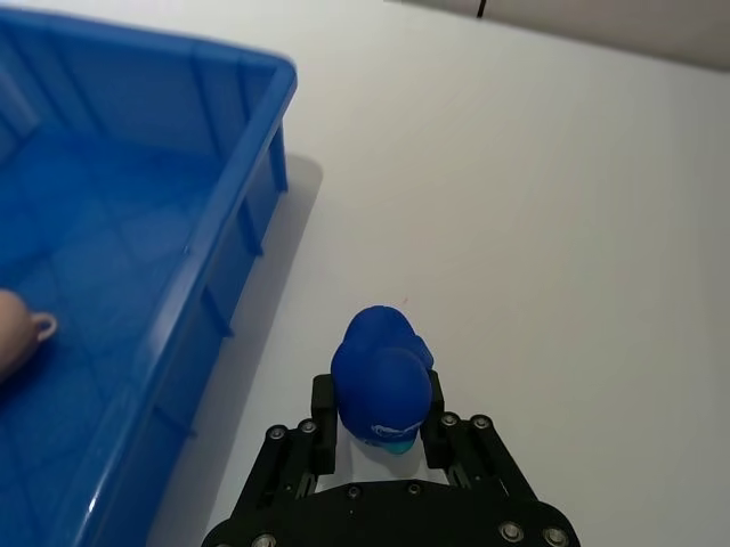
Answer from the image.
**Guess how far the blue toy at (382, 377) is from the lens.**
0.148 metres

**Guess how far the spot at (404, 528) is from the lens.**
0.101 metres

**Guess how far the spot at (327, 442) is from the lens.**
0.143 metres

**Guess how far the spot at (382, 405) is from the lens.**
0.147 metres

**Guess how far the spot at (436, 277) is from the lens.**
0.245 metres

